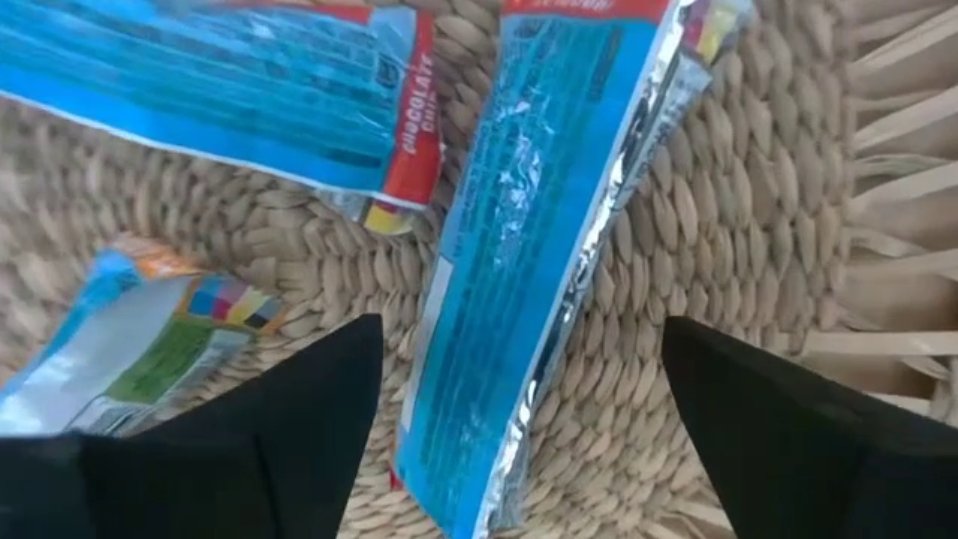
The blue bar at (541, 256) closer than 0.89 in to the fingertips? no
